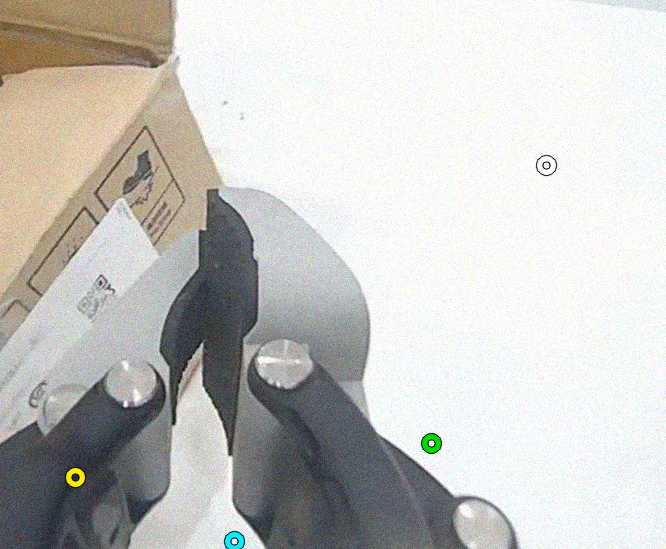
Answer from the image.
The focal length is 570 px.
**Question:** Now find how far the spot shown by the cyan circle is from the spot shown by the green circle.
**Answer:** 104 mm.

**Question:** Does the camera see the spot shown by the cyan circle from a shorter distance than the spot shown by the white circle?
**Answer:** Yes.

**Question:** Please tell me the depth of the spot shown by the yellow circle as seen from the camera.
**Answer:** 70 mm.

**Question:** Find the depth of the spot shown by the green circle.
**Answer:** 284 mm.

